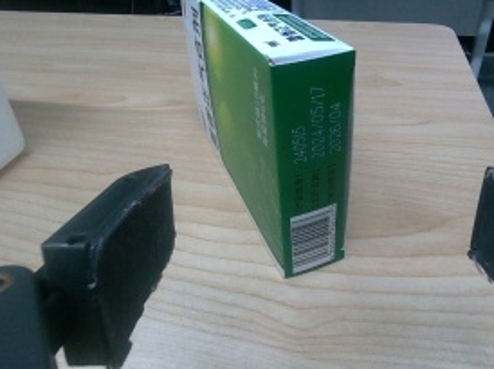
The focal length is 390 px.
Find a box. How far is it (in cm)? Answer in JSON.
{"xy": [273, 67], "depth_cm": 10.9}
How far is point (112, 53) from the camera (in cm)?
40.4
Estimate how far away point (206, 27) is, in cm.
17.2
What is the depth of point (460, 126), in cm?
26.0
